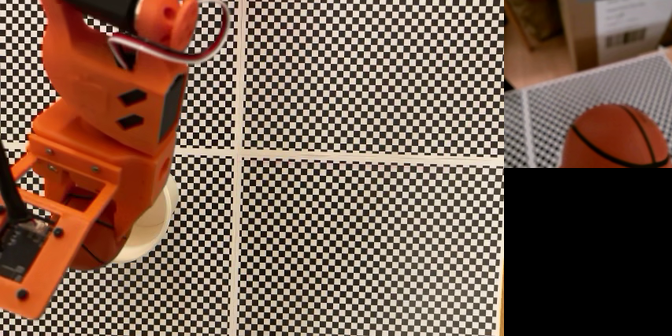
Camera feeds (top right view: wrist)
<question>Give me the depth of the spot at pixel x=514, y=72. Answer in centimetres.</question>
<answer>89.3 cm.</answer>
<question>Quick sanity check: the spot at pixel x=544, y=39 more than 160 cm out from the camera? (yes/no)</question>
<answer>No.</answer>
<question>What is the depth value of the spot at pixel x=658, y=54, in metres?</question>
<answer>0.280 m.</answer>
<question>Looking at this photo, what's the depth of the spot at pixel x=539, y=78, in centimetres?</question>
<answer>86.7 cm.</answer>
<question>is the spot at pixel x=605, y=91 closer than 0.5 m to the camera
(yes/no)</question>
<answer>Yes.</answer>
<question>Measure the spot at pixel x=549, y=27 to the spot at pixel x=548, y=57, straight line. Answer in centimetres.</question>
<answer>17.7 cm.</answer>
